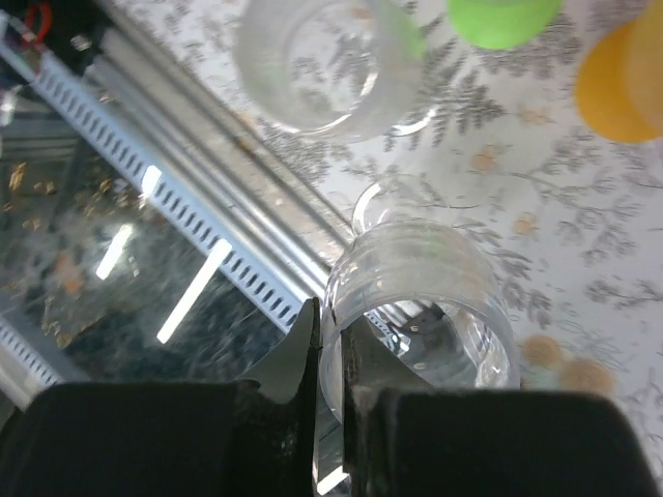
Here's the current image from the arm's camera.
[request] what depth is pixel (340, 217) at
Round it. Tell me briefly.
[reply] About 35 cm.
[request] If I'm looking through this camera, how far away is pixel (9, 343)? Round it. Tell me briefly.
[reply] Somewhere near 57 cm.
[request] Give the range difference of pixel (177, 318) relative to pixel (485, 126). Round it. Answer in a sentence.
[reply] It's 16 cm farther away.
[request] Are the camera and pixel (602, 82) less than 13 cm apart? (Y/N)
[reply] N.
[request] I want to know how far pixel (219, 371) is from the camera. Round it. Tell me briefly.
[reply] 45 cm from the camera.
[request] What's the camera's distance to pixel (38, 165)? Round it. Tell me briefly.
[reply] Maybe 46 cm.
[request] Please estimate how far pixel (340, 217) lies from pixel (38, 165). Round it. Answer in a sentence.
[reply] The distance is about 36 cm.
